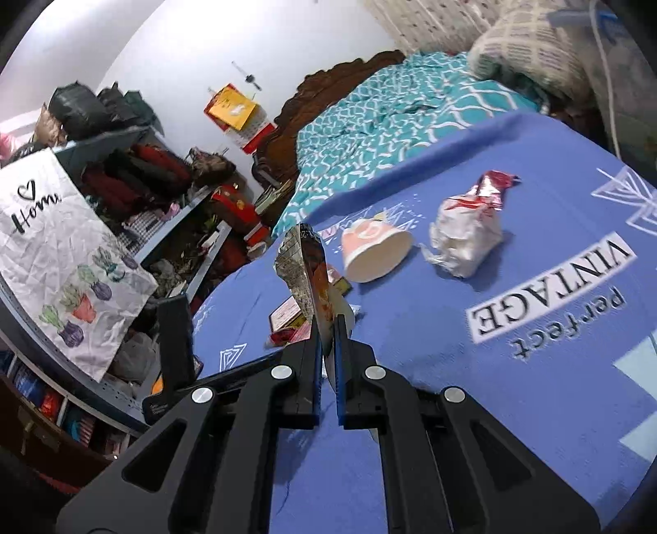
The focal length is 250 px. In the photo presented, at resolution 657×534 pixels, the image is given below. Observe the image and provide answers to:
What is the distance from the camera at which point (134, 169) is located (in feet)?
4.34

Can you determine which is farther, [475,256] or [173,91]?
[173,91]

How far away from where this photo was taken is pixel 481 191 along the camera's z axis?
0.28m

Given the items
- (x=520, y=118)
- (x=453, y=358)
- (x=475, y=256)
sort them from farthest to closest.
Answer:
1. (x=520, y=118)
2. (x=475, y=256)
3. (x=453, y=358)

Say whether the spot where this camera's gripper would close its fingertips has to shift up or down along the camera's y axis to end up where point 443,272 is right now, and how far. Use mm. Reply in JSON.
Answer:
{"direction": "up", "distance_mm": 29}

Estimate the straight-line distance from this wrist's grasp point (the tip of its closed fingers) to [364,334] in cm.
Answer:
13.8

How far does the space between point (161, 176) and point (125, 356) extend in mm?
1345

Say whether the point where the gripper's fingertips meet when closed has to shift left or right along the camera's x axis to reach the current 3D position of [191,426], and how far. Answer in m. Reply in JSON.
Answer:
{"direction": "left", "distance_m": 0.036}

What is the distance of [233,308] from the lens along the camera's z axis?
552 millimetres

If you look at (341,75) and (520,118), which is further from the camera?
(341,75)

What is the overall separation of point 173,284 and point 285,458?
1620 millimetres

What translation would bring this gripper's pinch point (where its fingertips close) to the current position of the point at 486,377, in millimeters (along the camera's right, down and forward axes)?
(112, 44, 14)

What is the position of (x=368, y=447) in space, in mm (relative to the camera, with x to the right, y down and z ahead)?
(31, 139, 156)

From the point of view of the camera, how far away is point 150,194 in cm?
141.4

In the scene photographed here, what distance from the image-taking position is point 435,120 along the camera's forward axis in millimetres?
572

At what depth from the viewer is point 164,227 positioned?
58.23 inches

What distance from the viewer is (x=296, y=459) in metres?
0.18

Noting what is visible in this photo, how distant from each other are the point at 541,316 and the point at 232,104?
2569mm

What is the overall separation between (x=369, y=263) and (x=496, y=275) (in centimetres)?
14.8

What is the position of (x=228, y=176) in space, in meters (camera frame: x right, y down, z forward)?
(-0.965, -0.859, 2.190)

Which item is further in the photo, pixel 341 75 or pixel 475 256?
pixel 341 75

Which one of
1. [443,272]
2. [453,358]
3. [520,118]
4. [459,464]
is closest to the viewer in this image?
[459,464]

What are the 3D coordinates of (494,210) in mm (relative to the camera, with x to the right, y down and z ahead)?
(162, -55, 207)

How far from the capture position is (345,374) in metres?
0.07

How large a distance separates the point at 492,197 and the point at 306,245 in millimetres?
267

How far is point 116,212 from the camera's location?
1091 mm

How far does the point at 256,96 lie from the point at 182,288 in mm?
1832
